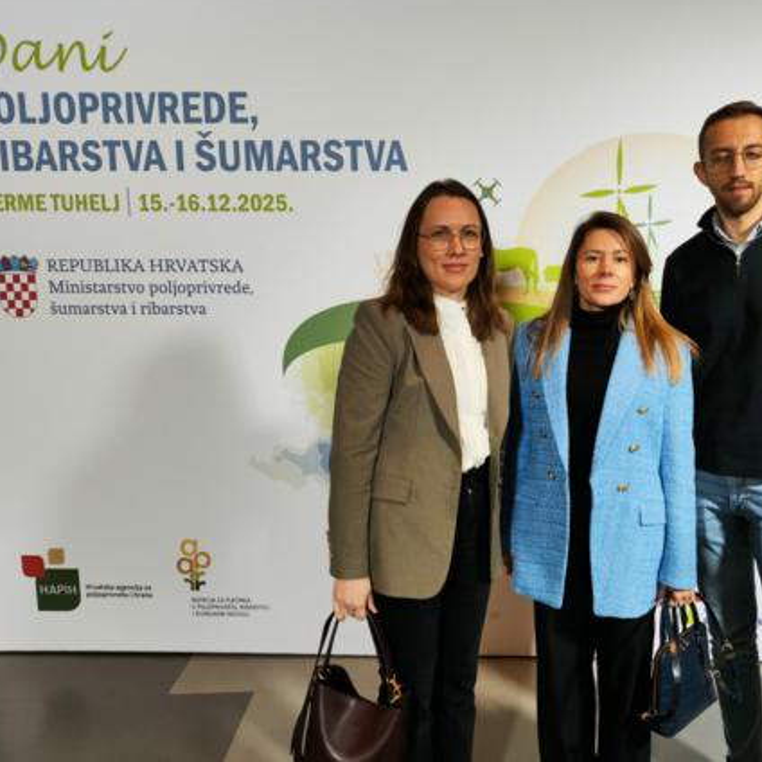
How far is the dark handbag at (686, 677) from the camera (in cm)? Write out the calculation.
Opposite edges: (692, 602), (674, 737)
Physical size: about 33.1 cm
Size in the image = sqrt((692 - 674)^2 + (737 - 602)^2) = 136 px
Focal length: about 740 px
Depth = focal length * physical size / size in the image = 740 * 33.1 / 136 = 180.1 cm
